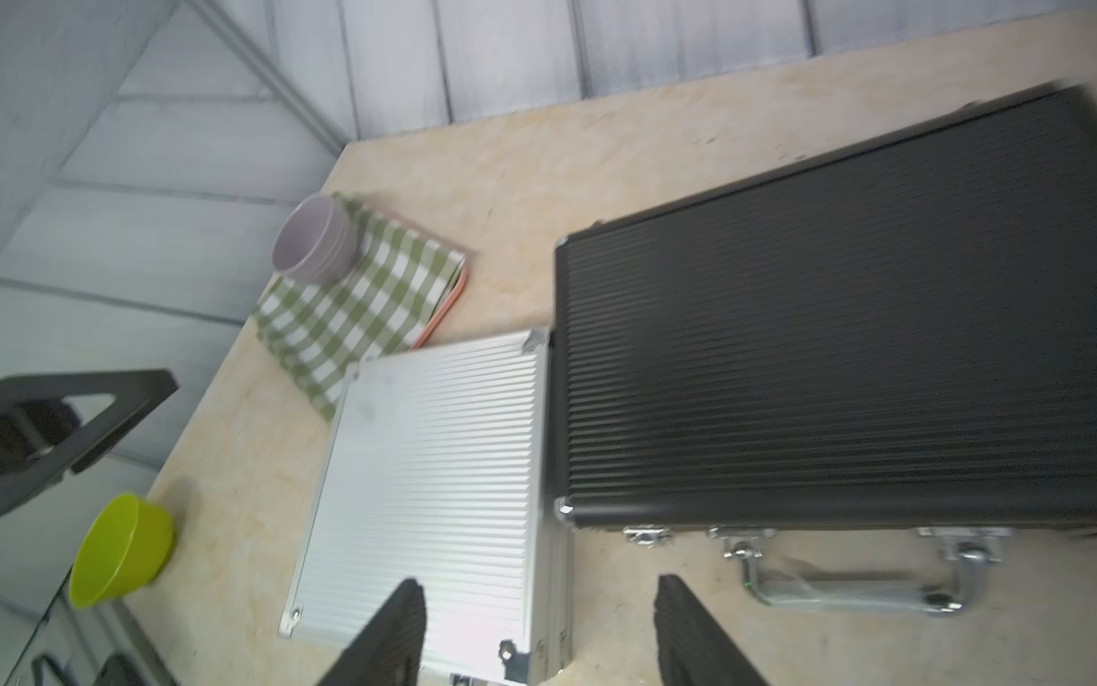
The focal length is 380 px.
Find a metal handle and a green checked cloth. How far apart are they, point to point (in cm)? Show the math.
Metal handle: at (851, 594), depth ≈ 19.9 cm
Green checked cloth: at (363, 318), depth ≈ 46.5 cm
Difference in the image plane ≈ 41.2 cm
Depth difference = 46.5 − 19.9 = 26.6 cm
Straight-line distance = √(difference in the image plane² + depth difference²) = √(41.2² + 26.6²) = 49.0 cm
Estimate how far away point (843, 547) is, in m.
0.212
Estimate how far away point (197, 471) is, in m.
0.512
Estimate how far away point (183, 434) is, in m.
0.564
